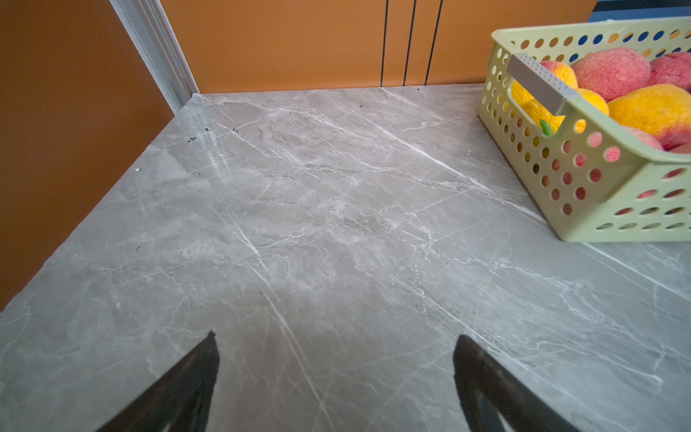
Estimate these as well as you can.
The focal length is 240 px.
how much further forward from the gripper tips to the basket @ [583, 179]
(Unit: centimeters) 9.2 cm
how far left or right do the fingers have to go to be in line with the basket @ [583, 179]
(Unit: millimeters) right 166 mm
